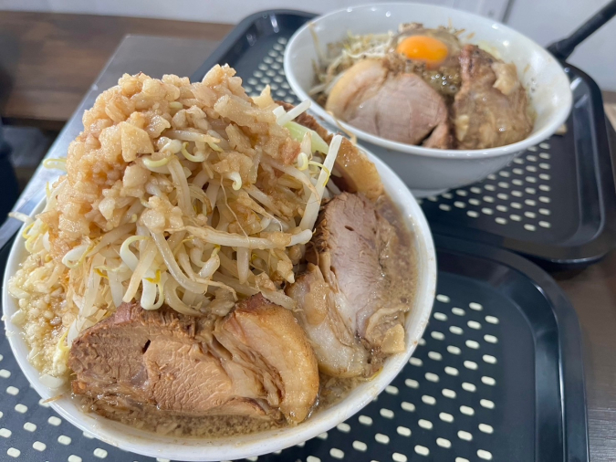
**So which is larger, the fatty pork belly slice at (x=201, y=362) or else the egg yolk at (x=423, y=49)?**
The fatty pork belly slice.

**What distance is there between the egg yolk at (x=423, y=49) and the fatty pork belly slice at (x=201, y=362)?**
28.3 cm.

